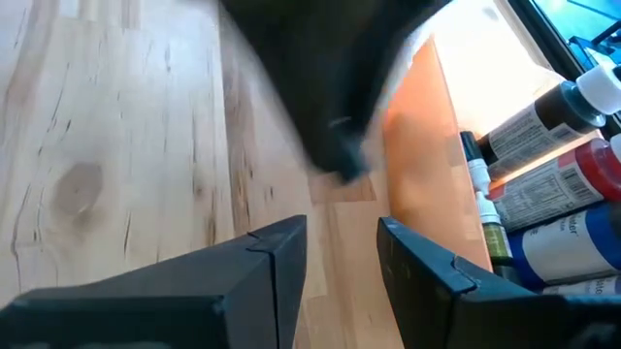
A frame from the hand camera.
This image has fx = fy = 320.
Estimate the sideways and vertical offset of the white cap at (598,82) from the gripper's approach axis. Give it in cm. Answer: Right by 13.4 cm, then up by 4.4 cm
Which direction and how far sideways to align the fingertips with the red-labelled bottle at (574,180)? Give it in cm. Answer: Right by 11.8 cm
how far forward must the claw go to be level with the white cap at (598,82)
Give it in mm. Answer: 71 mm
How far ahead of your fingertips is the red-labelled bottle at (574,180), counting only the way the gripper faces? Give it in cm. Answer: 4.9 cm
